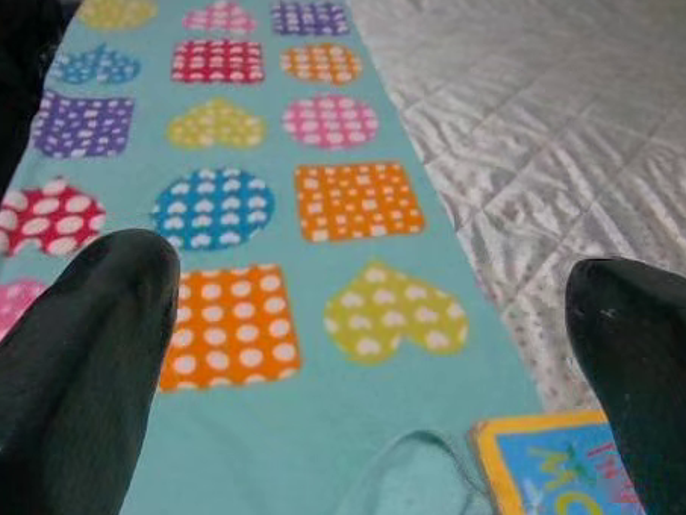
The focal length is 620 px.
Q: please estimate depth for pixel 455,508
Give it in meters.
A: 0.412 m
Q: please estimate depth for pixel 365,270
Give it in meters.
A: 0.603 m
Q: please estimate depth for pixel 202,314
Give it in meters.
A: 0.544 m
